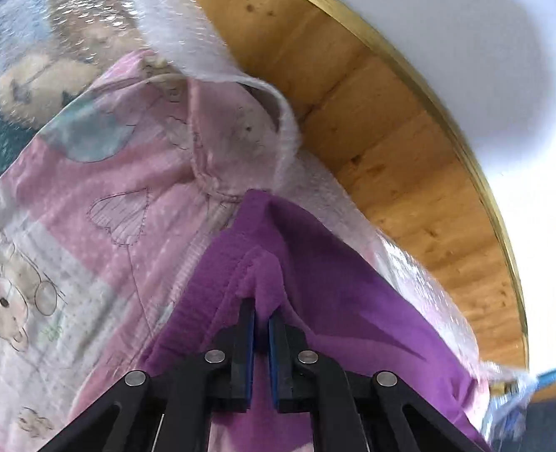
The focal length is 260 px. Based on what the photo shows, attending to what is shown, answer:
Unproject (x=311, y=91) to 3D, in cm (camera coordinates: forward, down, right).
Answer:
(31.8, -18.5, 4.8)

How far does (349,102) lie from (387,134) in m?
0.065

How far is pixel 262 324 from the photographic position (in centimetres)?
10.5

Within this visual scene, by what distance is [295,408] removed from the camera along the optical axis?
0.210 ft

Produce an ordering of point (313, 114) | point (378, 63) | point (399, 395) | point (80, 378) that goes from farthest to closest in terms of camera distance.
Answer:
1. point (313, 114)
2. point (378, 63)
3. point (80, 378)
4. point (399, 395)

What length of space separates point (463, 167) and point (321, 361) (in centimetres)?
33.8

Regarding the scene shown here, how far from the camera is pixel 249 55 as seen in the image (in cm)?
31.2

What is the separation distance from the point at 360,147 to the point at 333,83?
0.097m

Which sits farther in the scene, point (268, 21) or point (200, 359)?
point (268, 21)

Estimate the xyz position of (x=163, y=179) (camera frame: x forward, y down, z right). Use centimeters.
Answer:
(23.7, -4.8, -11.4)

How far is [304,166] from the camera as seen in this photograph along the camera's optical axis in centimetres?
36.4

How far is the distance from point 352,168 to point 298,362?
1.114ft

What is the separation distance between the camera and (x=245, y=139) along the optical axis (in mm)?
277

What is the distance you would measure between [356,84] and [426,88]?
3.57 inches

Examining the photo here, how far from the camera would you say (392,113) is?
0.933 feet

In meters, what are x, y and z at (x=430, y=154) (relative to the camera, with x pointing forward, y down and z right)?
(0.291, -0.097, 0.206)

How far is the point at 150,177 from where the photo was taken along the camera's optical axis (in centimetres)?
23.0

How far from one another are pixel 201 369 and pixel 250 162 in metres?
0.250

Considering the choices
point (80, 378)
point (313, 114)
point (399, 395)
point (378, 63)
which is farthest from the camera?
point (313, 114)

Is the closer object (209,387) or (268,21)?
(209,387)

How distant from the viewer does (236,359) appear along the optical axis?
2.91 inches

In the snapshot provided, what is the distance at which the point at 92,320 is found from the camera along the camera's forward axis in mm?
163
